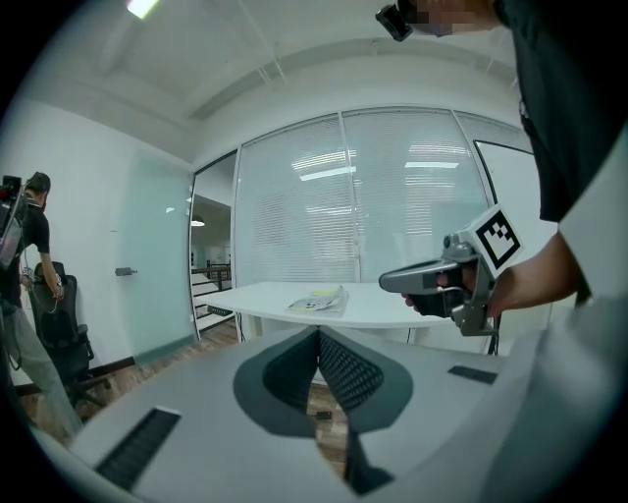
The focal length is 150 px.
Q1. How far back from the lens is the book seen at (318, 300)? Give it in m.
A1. 0.565 m

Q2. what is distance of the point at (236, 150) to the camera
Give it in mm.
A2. 1342 mm

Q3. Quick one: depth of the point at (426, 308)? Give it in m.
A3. 0.178 m

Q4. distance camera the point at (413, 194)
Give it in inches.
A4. 34.2 in

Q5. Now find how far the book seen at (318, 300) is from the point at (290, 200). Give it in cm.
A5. 84.9 cm

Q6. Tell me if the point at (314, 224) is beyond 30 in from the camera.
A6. yep

